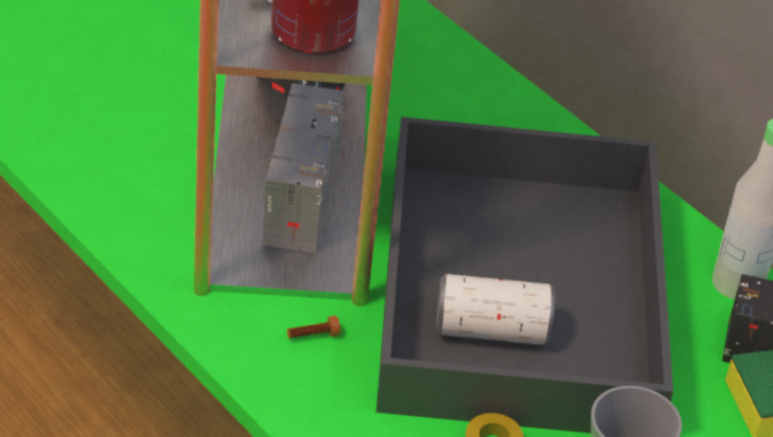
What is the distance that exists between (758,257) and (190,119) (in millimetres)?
699

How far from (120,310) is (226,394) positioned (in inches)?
52.45

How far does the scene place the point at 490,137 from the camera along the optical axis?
7.650 feet

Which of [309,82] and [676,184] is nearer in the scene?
[309,82]

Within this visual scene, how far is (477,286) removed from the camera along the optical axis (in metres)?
2.137

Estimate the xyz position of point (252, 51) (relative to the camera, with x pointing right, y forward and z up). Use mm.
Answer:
(-134, 2008, 168)

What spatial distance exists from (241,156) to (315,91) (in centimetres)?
12.9

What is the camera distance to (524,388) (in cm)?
204.6

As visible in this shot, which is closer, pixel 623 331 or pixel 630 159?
pixel 623 331

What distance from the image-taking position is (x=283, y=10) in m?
1.987

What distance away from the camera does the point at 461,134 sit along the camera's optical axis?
7.649ft

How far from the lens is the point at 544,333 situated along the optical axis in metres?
2.135

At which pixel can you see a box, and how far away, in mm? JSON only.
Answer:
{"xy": [303, 167], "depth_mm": 2195}

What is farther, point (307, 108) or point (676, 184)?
point (676, 184)

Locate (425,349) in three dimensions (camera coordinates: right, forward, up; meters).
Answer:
(0.042, 2.154, -0.141)

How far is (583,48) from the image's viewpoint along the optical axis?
2781 mm

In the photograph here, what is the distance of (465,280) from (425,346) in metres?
0.084

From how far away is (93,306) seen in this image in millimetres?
3398
